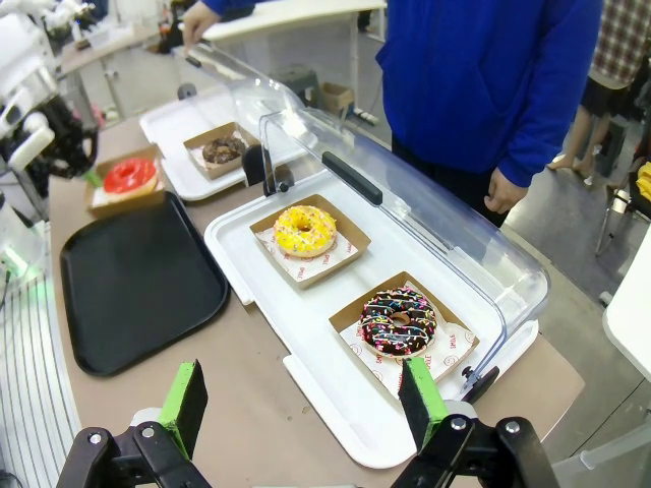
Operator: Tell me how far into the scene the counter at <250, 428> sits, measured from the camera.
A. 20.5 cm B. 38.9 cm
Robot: B
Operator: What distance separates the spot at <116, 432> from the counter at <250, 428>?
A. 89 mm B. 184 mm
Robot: B
